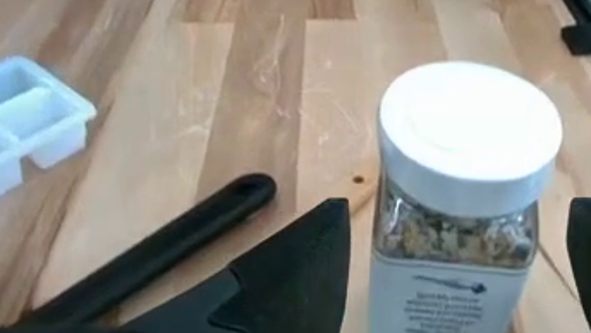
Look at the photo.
Operator: What's the distance from my viewpoint to the white-capped bottle seen at column 468, row 225?
Robot: ~13.0 cm
Operator: Compute the depth difference, the spot at pixel column 499, row 251 minus the spot at pixel column 258, row 260.
Robot: ~5.6 cm
Operator: What distance is the spot at pixel column 78, row 158 from the camera at?
Robot: ~28.6 cm
Operator: Which one is deeper in the image, the spot at pixel column 475, row 237 or the spot at pixel column 59, row 254?
Robot: the spot at pixel column 59, row 254
Operator: What's the camera depth reading for the spot at pixel column 286, row 62?
Robot: ~33.5 cm
